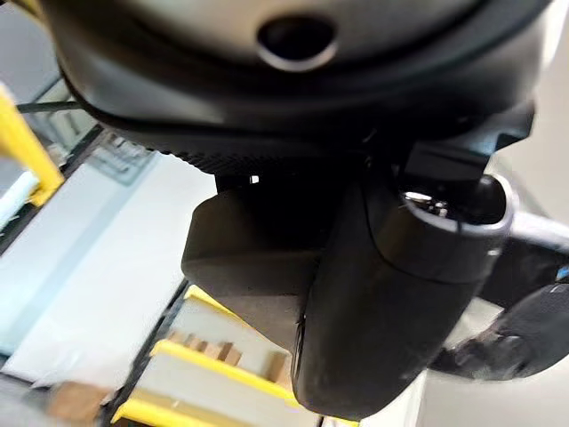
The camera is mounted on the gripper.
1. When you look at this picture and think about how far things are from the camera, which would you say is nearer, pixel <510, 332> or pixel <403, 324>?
pixel <403, 324>
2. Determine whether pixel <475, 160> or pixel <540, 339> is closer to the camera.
pixel <475, 160>
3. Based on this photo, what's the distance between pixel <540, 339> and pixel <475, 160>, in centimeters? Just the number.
22.7
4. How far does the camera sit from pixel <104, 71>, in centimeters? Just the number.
4.8
